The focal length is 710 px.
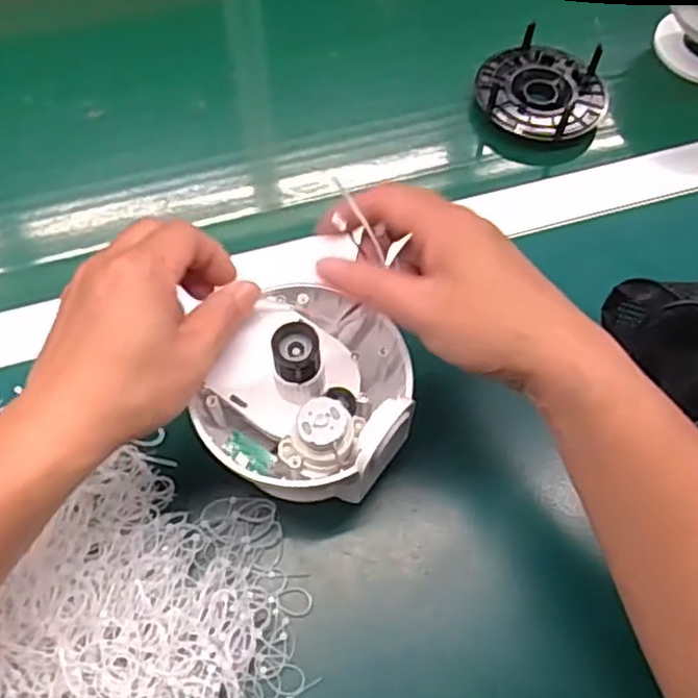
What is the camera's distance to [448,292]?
0.33 meters

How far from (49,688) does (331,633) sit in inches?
5.67

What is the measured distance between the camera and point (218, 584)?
0.39 m

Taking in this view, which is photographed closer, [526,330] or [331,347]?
[526,330]

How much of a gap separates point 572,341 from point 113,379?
7.87 inches

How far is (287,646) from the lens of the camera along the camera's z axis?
0.38 m

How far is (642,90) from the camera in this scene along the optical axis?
2.043 ft

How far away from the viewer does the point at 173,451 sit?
16.89 inches

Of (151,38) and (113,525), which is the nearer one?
(113,525)

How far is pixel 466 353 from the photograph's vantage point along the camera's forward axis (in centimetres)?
32.9

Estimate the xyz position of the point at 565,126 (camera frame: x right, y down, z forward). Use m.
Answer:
(0.162, -0.167, 0.530)

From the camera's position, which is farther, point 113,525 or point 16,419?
point 113,525

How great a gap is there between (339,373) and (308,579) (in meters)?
0.12

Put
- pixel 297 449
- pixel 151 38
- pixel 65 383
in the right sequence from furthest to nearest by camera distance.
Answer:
1. pixel 151 38
2. pixel 297 449
3. pixel 65 383

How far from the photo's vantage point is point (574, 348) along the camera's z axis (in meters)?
0.30

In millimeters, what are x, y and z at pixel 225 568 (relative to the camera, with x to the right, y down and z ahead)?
(-68, 121, 391)

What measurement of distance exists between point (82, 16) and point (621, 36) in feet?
1.73

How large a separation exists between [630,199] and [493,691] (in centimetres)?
35.6

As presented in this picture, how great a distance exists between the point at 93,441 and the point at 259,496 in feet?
0.44

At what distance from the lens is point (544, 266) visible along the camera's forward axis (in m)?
0.50

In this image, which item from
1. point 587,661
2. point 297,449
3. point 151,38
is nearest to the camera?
point 297,449

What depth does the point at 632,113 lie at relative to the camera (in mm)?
634

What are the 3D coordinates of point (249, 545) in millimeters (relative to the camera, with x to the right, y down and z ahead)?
(-57, 112, 403)
